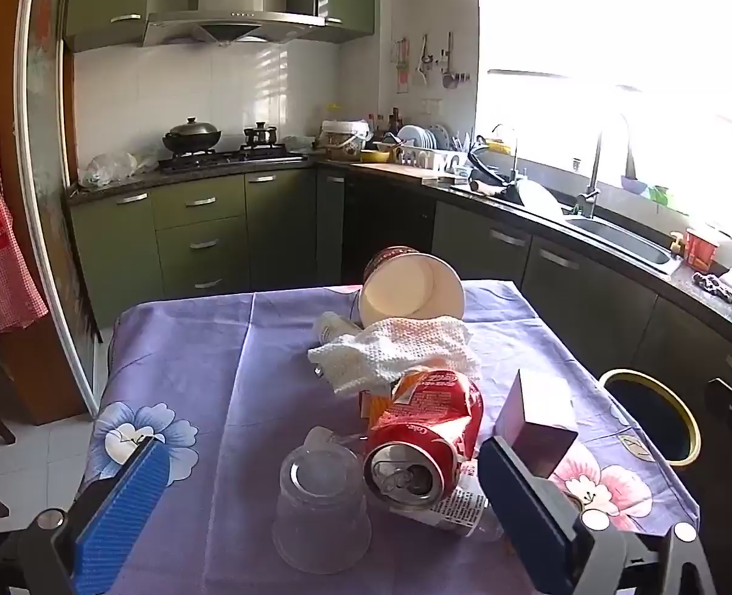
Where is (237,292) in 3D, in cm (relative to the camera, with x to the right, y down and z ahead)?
(-69.6, -3.8, 196.2)

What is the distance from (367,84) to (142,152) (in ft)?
4.635

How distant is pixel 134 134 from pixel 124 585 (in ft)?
7.267

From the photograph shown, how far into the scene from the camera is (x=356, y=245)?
5.836ft

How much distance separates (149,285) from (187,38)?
4.795ft

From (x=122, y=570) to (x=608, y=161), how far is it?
5.719 ft

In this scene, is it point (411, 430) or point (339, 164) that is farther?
point (339, 164)

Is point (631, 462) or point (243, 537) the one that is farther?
point (631, 462)

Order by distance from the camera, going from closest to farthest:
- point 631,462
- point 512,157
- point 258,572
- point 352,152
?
point 258,572 → point 631,462 → point 512,157 → point 352,152

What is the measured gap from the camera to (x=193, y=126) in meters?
1.663

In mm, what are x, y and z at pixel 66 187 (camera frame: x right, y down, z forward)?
(-1425, -592, 1342)

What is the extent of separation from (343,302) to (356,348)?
0.842 feet

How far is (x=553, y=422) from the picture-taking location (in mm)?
277

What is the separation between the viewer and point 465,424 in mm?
236

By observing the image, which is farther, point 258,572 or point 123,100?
point 123,100

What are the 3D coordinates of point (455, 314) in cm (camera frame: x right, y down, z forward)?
(11.8, 2.1, 48.4)

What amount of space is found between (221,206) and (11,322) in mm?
1134

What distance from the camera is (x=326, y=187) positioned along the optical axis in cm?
188.1

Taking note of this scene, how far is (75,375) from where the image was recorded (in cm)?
103.6

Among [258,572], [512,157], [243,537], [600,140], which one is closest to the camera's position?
[258,572]

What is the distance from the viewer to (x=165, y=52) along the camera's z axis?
1.595 metres

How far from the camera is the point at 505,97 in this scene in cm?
156.7

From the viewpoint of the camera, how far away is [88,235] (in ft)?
4.507
